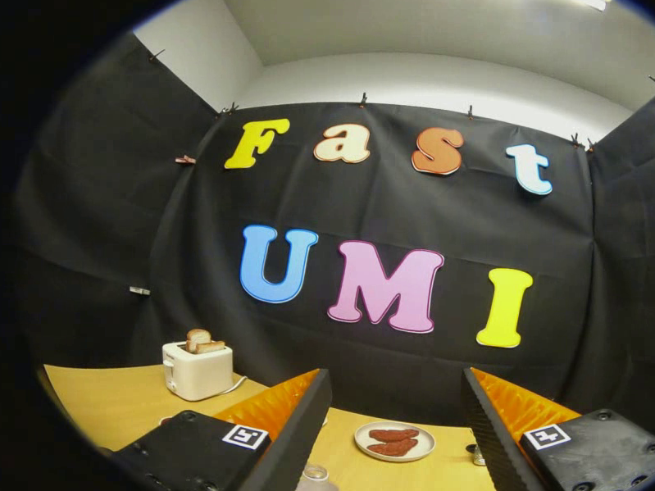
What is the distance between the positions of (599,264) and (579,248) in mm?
106

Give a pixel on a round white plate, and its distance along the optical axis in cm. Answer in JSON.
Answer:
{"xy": [365, 441], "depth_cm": 44.1}

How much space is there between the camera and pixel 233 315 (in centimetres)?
97.8

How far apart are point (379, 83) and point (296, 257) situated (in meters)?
1.22

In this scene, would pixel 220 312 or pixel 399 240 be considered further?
pixel 220 312

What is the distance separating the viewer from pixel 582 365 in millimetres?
478

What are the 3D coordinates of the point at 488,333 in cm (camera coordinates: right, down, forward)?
(47.5, 30.8, 66.3)

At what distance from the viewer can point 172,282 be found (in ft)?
3.76

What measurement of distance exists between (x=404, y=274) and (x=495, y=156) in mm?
660

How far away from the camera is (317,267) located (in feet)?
2.99

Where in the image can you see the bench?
[116,399]

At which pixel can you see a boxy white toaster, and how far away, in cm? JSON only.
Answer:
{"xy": [197, 370], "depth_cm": 57.6}

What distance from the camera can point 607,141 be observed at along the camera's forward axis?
588 mm

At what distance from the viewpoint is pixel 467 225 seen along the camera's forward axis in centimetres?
79.7

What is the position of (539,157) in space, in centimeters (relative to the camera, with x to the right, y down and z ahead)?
(83.2, -44.9, 79.6)

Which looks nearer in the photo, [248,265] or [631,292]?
[631,292]

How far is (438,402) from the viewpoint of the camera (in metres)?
0.65

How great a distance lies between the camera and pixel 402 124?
3.338 feet

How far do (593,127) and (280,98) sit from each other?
1.88 metres

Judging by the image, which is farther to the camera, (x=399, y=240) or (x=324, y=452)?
(x=399, y=240)
